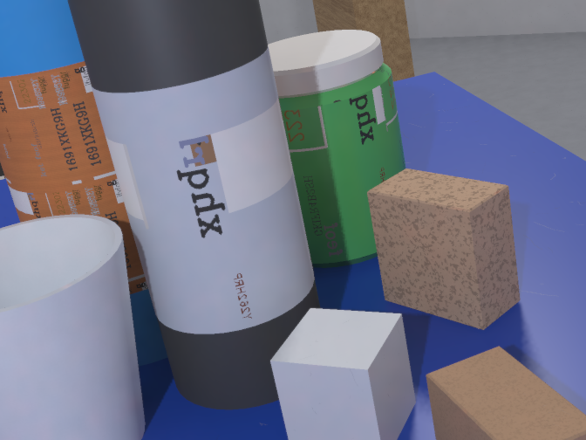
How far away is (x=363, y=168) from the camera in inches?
19.65

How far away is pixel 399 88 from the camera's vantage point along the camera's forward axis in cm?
81.6

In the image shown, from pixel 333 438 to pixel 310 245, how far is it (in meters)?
0.165

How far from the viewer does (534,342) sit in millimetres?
420

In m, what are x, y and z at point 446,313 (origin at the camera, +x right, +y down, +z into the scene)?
(0.074, 0.045, 0.450)

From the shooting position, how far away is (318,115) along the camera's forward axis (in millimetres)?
483

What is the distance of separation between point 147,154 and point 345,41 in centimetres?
18.3

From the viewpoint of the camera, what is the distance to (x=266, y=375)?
0.410 metres

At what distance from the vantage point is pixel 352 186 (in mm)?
500

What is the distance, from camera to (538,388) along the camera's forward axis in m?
0.336

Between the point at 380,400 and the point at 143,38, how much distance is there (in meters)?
0.165

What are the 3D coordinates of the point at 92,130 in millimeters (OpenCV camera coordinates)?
(-91, -40, 418)

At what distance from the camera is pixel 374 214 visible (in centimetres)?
45.8

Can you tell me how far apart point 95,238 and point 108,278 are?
0.050m

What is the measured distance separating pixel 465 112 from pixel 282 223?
1.209ft

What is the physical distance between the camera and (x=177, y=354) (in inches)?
16.45

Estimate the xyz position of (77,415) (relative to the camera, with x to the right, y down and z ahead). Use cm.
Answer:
(-8.7, 7.8, 37.1)

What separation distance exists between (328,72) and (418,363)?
15.7cm
